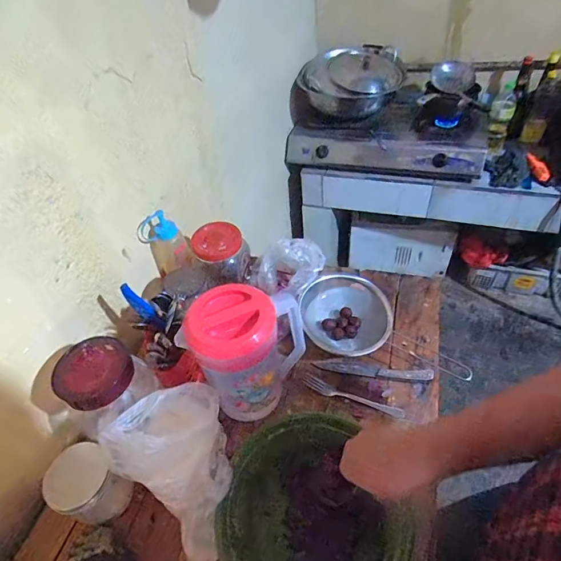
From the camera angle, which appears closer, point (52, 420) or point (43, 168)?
point (43, 168)

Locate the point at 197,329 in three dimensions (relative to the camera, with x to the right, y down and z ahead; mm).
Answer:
(-112, 66, 521)

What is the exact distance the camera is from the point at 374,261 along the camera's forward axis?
6.411ft

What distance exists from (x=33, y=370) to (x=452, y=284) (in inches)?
69.13

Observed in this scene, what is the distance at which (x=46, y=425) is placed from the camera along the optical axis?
2.024 ft

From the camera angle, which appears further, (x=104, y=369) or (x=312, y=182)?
(x=312, y=182)

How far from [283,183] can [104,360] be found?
1.876 meters

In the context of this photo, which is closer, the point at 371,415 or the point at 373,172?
the point at 371,415

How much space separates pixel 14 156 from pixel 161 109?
35.6cm

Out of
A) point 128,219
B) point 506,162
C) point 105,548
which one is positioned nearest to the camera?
point 105,548

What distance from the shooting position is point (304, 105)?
1530 mm

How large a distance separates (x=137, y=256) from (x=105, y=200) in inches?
5.32

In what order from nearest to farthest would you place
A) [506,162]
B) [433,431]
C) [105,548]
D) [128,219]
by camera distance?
[433,431]
[105,548]
[128,219]
[506,162]

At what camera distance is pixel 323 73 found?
4.702 feet

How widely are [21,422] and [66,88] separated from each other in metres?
0.493

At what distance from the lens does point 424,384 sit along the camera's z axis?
0.687 meters

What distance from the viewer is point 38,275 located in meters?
0.570

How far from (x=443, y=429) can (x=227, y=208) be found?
2064 mm

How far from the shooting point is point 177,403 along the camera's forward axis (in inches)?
21.23

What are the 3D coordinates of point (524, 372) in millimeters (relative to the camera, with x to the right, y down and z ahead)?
(1006, 378, 1596)

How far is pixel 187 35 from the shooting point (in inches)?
32.34

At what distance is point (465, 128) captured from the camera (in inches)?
55.40

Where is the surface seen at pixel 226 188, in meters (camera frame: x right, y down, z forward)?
(-0.313, -0.534, 2.245)
